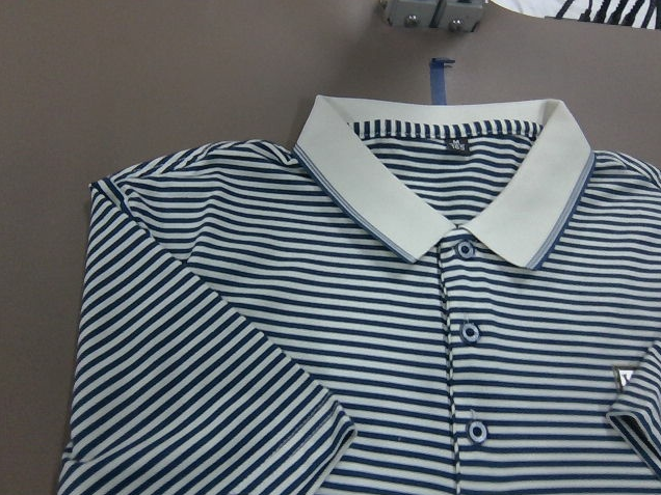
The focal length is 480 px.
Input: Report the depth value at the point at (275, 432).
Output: About 22.8 cm.
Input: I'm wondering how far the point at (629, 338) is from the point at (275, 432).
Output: About 20.4 cm.
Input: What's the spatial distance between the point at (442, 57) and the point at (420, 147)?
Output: About 8.6 cm.
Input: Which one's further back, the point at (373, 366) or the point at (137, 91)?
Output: The point at (137, 91).
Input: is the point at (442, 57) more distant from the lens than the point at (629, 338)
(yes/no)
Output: Yes.
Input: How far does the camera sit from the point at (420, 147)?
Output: About 30.5 cm.
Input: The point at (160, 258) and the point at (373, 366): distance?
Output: About 12.5 cm.
